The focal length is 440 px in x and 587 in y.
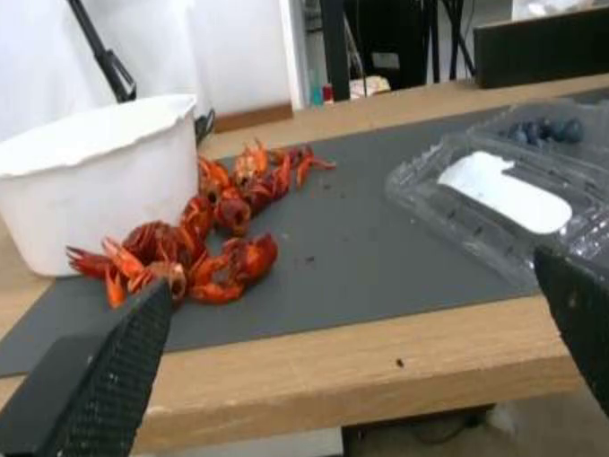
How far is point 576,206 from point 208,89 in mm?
655

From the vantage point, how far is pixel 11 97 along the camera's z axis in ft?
2.820

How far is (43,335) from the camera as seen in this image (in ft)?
1.128

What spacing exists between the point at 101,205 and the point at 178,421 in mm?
192

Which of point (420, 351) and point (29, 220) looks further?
point (29, 220)

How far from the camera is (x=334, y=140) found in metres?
0.639

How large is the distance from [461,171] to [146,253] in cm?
28.7

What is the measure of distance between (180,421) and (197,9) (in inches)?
25.07

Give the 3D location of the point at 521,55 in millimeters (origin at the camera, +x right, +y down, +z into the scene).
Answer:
(359, -214, 716)

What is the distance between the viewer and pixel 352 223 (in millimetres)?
408

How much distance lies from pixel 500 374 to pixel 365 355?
0.251ft

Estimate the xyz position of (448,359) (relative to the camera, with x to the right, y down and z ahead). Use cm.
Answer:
(8.3, 5.7, 24.9)

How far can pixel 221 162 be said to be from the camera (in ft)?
2.146

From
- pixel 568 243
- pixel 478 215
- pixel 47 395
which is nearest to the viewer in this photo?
pixel 47 395

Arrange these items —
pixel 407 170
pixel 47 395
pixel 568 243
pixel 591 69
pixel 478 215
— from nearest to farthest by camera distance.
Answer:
pixel 47 395, pixel 568 243, pixel 478 215, pixel 407 170, pixel 591 69

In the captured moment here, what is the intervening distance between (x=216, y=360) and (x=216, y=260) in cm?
6.5

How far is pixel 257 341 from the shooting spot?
0.294 m

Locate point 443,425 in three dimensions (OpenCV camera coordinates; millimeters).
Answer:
(390, 413, 1202)

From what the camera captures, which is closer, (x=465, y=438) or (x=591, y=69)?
(x=591, y=69)

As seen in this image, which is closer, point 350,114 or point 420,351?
point 420,351

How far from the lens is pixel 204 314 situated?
1.076ft

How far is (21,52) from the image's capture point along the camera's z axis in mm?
836

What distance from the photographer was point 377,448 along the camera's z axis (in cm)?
117.8
